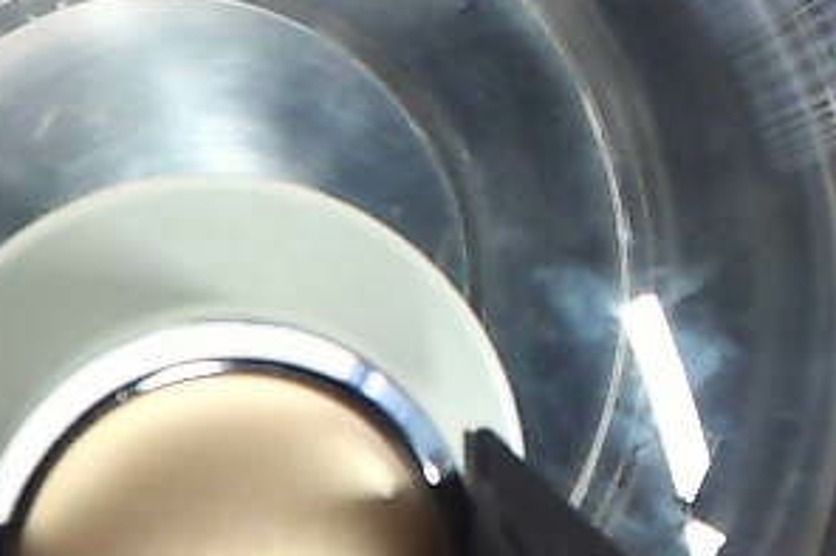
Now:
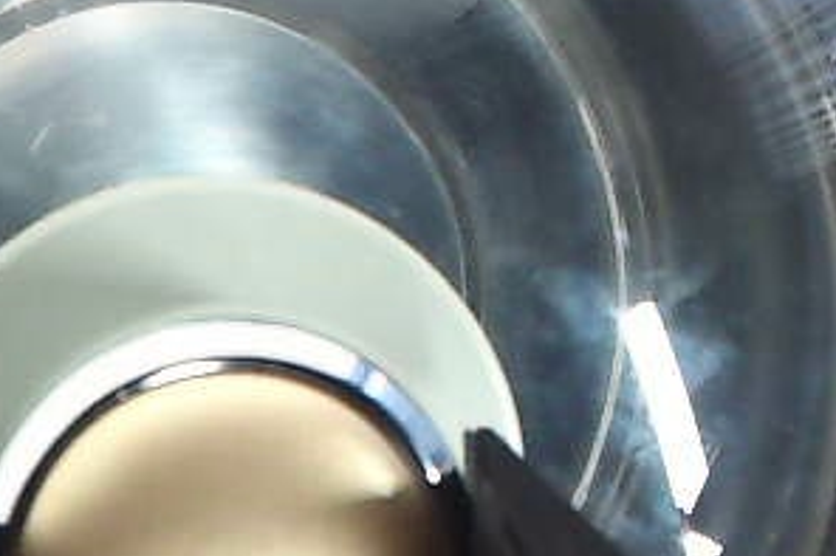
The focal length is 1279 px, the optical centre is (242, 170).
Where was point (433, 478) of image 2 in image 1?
moved
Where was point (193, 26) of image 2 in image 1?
[195, 18]
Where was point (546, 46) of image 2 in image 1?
[550, 38]
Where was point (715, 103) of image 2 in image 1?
[713, 84]
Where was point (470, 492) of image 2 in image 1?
on the gripper
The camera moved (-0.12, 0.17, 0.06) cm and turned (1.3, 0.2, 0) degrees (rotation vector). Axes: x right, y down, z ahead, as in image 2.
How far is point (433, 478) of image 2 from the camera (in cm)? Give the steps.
Same point in image 1: it moved, so can't triangulate
Depth by eye ≈ 11.6 cm
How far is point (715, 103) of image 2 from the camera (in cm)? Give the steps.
Same point in image 1: (713, 84)
Lens distortion: small
Corrected for the turn = (713, 84) rotated by (-1.3, -0.2, 0) degrees = (707, 113)
Disparity in y = 113 − 103 = 10 px
Pixels from centre = 113 − 170 = -57 px
Depth = (focal length × move down − pixels from centre × move ahead) / disparity = (1279 × 0.17 − (-57) × 0.06) / 10 = (217.43 − (-3.42)) / 10 = 220.85 / 10 = 22.1 cm
